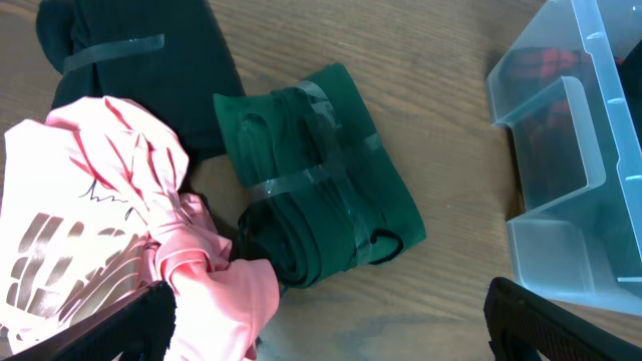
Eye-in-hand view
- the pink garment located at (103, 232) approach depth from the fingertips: 11.3 cm
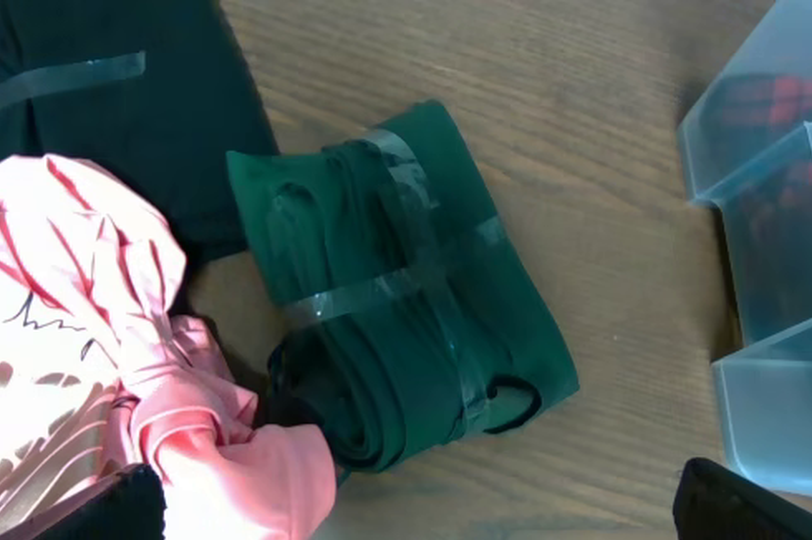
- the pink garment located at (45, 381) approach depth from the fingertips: 11.3 cm
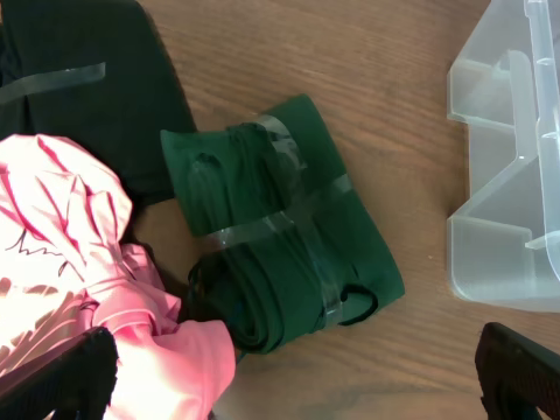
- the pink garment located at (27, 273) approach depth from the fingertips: 11.4 cm
